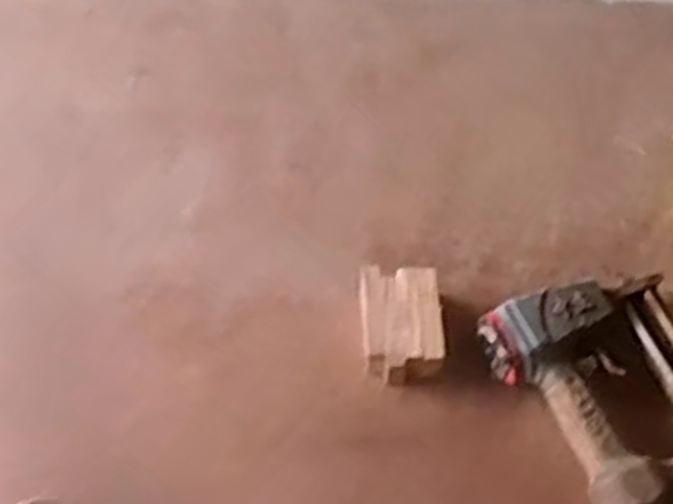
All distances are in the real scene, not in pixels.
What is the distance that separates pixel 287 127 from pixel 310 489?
348mm

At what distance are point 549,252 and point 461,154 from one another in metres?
0.128

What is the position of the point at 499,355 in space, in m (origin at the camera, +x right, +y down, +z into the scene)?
(0.131, 0.083, 0.721)

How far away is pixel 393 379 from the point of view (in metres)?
0.741

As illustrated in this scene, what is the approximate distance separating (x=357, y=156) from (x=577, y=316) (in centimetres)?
26.3

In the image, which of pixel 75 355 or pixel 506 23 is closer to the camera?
pixel 75 355

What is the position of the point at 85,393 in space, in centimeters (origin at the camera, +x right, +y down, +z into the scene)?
(-20.8, 11.8, 76.6)

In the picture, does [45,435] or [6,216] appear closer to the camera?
[45,435]

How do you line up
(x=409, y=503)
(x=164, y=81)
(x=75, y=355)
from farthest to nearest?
(x=164, y=81)
(x=75, y=355)
(x=409, y=503)

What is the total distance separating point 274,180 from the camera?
2.821ft

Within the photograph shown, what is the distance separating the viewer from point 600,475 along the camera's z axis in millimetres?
686

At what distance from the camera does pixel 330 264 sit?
0.812 meters

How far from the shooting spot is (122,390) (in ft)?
2.506

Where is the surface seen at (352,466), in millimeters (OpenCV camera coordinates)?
(14, 174, 734)

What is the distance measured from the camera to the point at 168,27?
36.55 inches

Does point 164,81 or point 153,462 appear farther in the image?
point 164,81

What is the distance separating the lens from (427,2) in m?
0.932

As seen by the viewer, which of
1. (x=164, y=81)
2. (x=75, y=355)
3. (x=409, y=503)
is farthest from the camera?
(x=164, y=81)

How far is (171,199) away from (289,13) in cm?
23.1

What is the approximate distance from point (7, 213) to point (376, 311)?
35.9 cm

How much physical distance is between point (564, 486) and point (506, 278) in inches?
7.48

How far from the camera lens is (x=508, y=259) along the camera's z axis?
2.653ft

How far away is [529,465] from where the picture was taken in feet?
2.353
